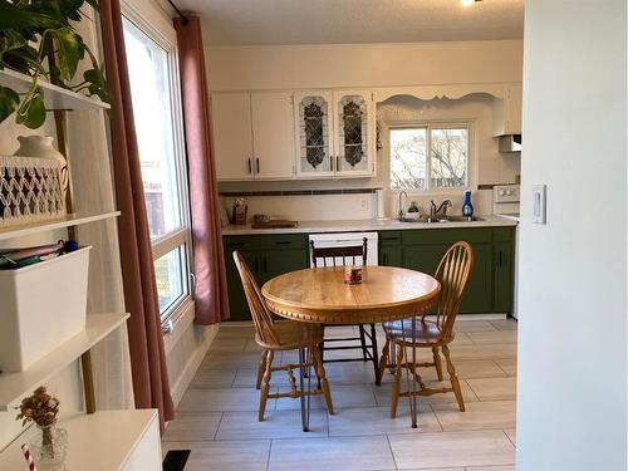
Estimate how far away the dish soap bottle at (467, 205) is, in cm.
443.2
